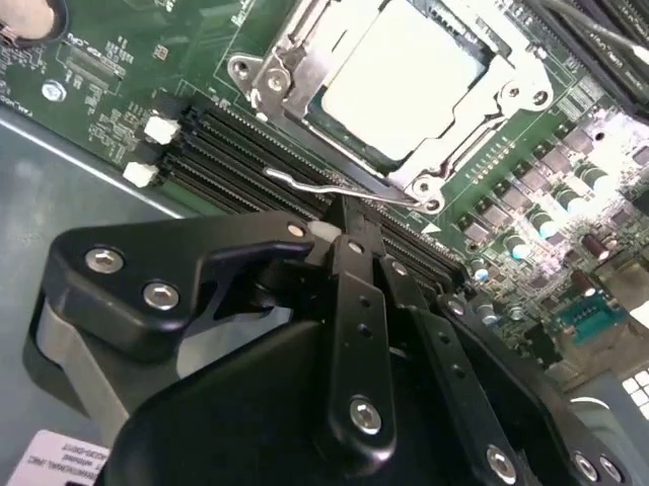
The real-world distance between the metal socket bracket at (275, 71) and the cpu at (401, 76) is approximately 43 millimeters.
Looking through the camera, the cpu at (401, 76) is about 137 millimeters away.
From the lens, the metal socket bracket at (275, 71) is about 138 millimeters away.
The z-distance from the camera to point (258, 405) is 66 millimeters.
